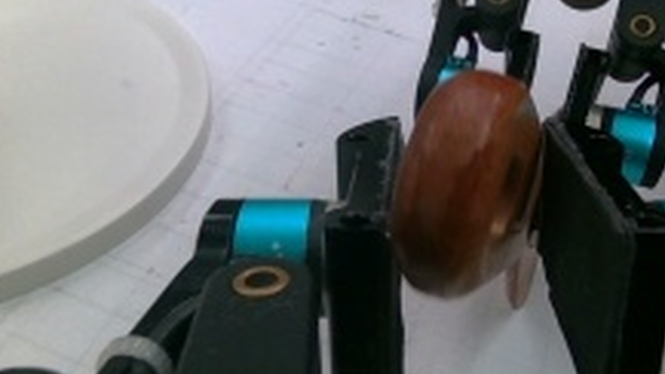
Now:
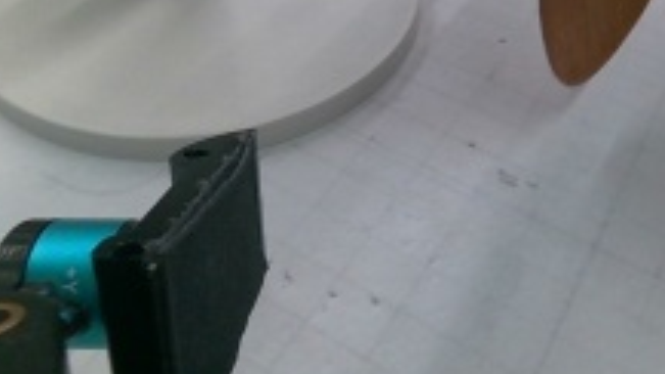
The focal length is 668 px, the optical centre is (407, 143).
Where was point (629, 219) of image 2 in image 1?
[434, 331]
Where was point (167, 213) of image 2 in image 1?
on the gripper
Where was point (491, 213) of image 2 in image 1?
hidden
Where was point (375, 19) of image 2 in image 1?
[157, 131]
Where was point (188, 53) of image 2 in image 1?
out of view
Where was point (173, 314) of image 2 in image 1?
on the gripper
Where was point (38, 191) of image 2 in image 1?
out of view
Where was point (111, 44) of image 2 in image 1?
out of view
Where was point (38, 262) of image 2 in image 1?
on the gripper
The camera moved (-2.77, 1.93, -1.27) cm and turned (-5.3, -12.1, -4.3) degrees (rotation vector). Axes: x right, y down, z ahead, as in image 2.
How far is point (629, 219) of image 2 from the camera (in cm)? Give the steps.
In image 1: (434, 331)
Lens distortion: small
Corrected for the turn = (434, 331) rotated by (5.3, 12.1, 4.3) degrees = (564, 277)
Disparity in x = 564 - 629 = -65 px
Pixels from centre = 564 - 407 = 157 px
Depth = (focal length · move right - pixels from centre · move ahead) / disparity = (668 · (-2.77) - 157 · (-1.27)) / (-65) = (-1850.36 - (-199.39)) / (-65) = -1650.97 / (-65) = 25.4 cm
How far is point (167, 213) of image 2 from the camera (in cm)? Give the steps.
In image 1: it moves with the camera, so can't triangulate
Depth by eye ≈ 8.0 cm
